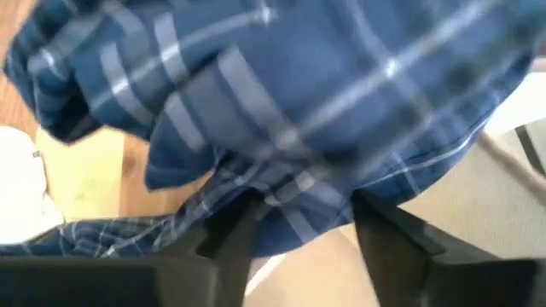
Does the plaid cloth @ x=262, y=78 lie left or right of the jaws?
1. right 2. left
2. left
